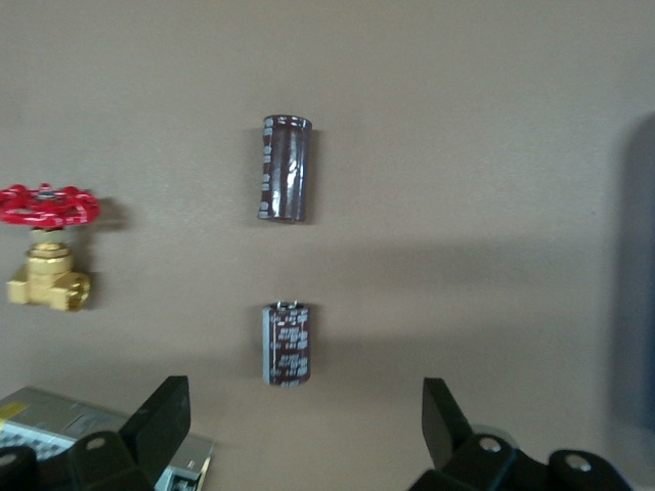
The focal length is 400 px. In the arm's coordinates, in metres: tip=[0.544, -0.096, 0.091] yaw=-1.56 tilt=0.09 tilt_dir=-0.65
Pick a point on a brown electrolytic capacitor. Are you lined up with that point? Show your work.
Brown electrolytic capacitor: at (288, 133)
Going straight down, the gripper lands at: (307, 350)
Offset right in the image ≈ -0.009 m
Offset up in the image ≈ 0.129 m
Image right, in the arm's axes = (cos(yaw), sin(yaw)) = (cos(-1.56), sin(-1.56)) = (0.011, -1.000)
Image up, in the arm's axes = (-sin(yaw), cos(yaw)) = (1.000, 0.011)
Move = offset right × image right + offset up × image up = -0.009 × (0.011, -1.000) + 0.129 × (1.000, 0.011) = (0.129, 0.010) m
Target = tip + move = (0.544, -0.096) + (0.129, 0.010) = (0.673, -0.086) m
Distance to move = √(0.129² + 0.010²) = 0.129 m
Lined up (within 0.02 m)? 0.129 ≥ 0.02, so no
